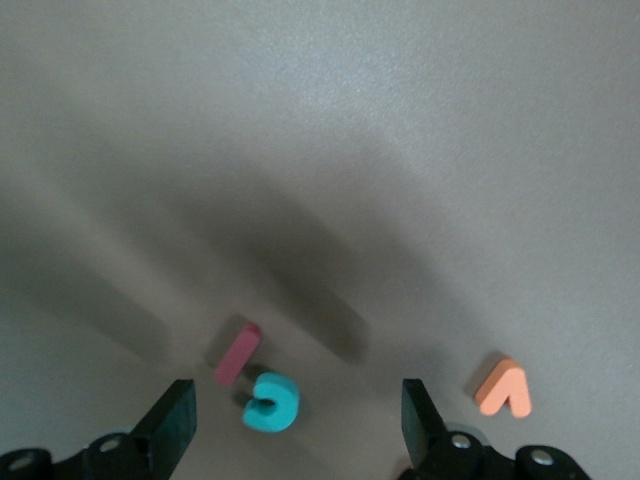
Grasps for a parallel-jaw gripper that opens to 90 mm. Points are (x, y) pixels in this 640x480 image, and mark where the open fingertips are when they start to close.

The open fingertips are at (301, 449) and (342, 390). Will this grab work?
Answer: No

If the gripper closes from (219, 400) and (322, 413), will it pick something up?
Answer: Yes

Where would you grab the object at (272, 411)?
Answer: [[257, 433], [289, 368]]

